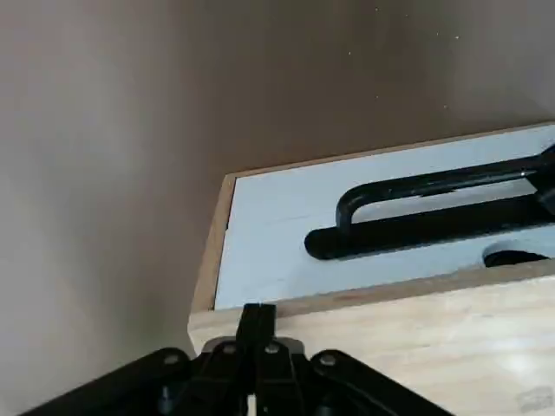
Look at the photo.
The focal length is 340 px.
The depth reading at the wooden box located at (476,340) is 17.1 cm.
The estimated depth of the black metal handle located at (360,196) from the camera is 18.5 cm.
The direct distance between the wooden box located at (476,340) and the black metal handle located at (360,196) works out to 9.5 cm.
